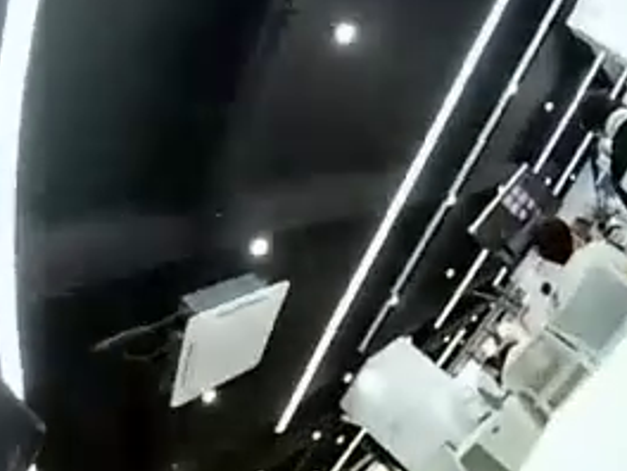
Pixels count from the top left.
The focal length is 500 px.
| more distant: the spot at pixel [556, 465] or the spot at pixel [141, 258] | the spot at pixel [141, 258] |
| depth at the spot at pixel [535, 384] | 3.09m |
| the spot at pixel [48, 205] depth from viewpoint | 2.32m |
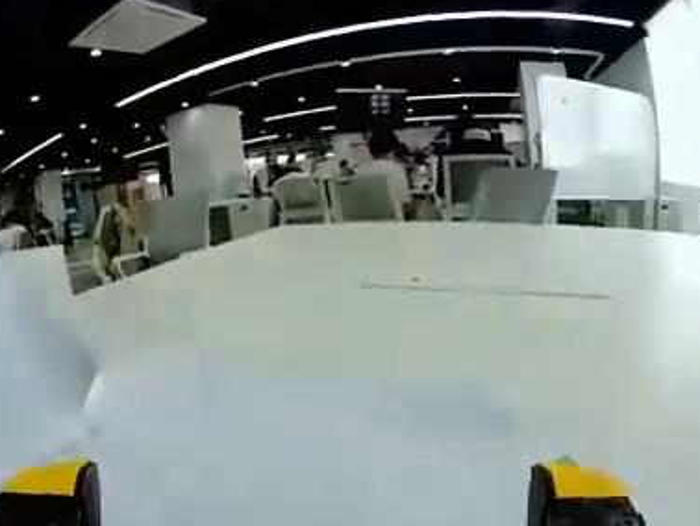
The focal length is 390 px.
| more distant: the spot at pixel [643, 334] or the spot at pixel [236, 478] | the spot at pixel [643, 334] |
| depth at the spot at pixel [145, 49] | 3.00m |
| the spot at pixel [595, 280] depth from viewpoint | 0.42m |
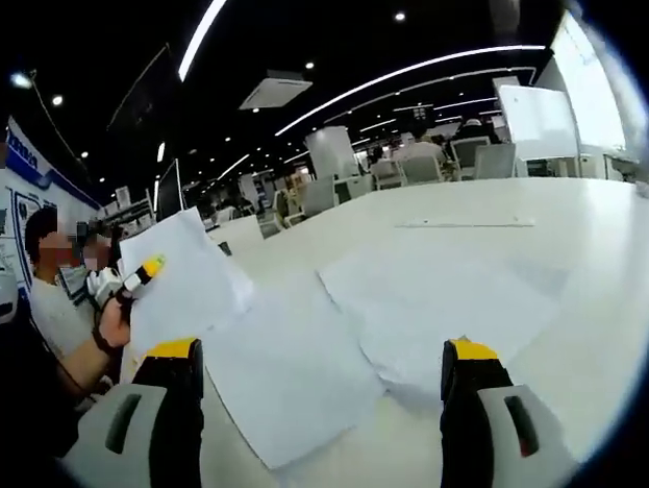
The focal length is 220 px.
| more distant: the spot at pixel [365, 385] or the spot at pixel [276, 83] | the spot at pixel [276, 83] |
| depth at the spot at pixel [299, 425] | 0.11m |
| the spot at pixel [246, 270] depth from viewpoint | 0.47m |
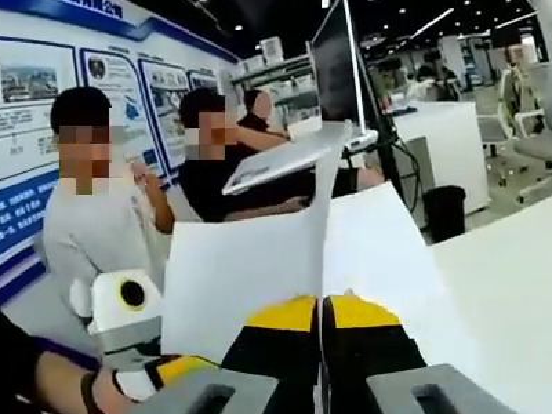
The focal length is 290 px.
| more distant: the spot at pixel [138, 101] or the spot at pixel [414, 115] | the spot at pixel [138, 101] |
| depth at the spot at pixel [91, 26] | 1.53m |
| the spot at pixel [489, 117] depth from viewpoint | 1.67m |
